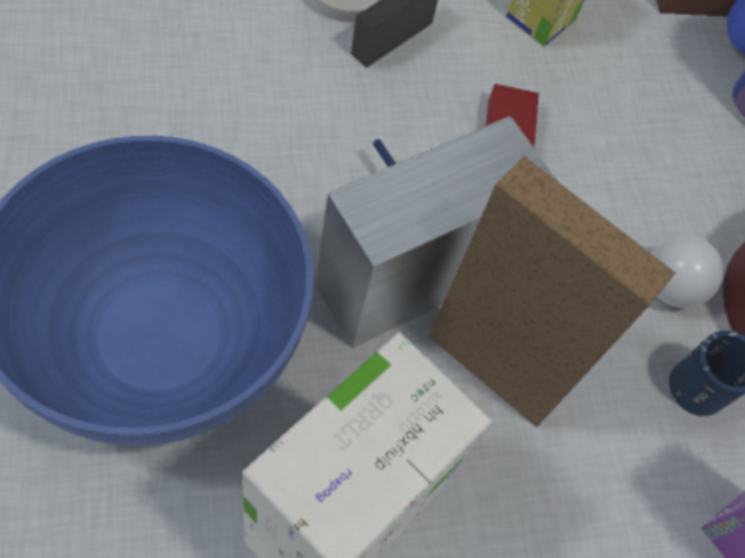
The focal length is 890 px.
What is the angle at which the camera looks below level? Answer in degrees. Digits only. 62
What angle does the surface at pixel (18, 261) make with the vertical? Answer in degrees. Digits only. 23
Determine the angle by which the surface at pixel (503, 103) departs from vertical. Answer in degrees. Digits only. 90
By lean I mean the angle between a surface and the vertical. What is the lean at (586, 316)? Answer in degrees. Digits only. 0
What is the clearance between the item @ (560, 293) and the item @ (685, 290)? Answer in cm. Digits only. 8
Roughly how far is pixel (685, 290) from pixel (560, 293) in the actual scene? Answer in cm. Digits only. 14
